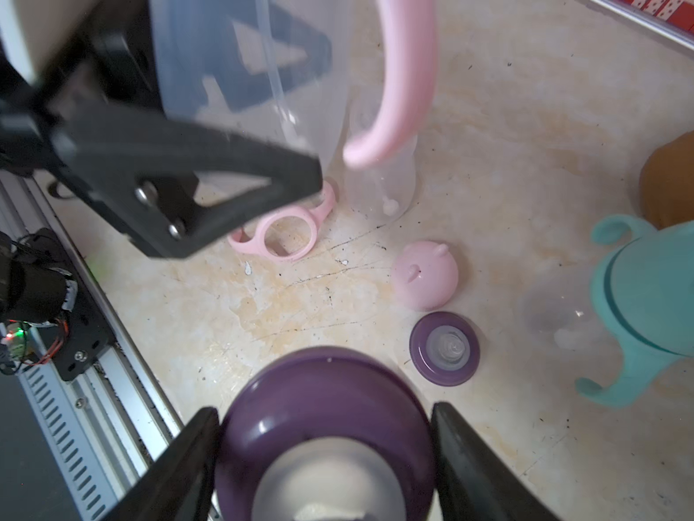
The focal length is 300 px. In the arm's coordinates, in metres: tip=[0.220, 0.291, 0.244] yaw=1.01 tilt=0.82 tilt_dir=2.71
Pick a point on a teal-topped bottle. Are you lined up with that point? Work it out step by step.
Teal-topped bottle: at (667, 294)
Spot straight below the gripper: (323, 432)
Gap right in the picture ≈ 0.173 m
Gap up in the picture ≈ 0.056 m
Picture right, in the arm's axes = (cos(yaw), sin(yaw)) = (cos(1.01), sin(1.01)) = (0.532, 0.847)
Picture up, in the arm's axes = (-sin(yaw), cos(yaw)) = (-0.847, 0.532)
Move = gap right * picture right + gap up * picture up = 0.173 * (0.532, 0.847) + 0.056 * (-0.847, 0.532) = (0.045, 0.176) m
Goal = tip + move = (0.220, 0.291) + (0.045, 0.176) = (0.265, 0.467) m
Length of the move = sqrt(0.045^2 + 0.176^2) = 0.182 m
Lined up (within 0.02 m)? 0.182 >= 0.02, so no
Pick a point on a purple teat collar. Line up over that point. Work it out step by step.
Purple teat collar: at (307, 392)
Spot straight below the gripper: (323, 432)
Gap right in the picture ≈ -0.002 m
Gap up in the picture ≈ 0.012 m
Picture right, in the arm's axes = (cos(yaw), sin(yaw)) = (cos(1.01), sin(1.01)) = (0.532, 0.847)
Picture up, in the arm's axes = (-sin(yaw), cos(yaw)) = (-0.847, 0.532)
Move = gap right * picture right + gap up * picture up = -0.002 * (0.532, 0.847) + 0.012 * (-0.847, 0.532) = (-0.011, 0.005) m
Goal = tip + move = (0.220, 0.291) + (-0.011, 0.005) = (0.209, 0.296) m
Length of the move = sqrt((-0.011)^2 + 0.005^2) = 0.012 m
Lined up before the move (within 0.02 m)? 0.012 < 0.02, so yes
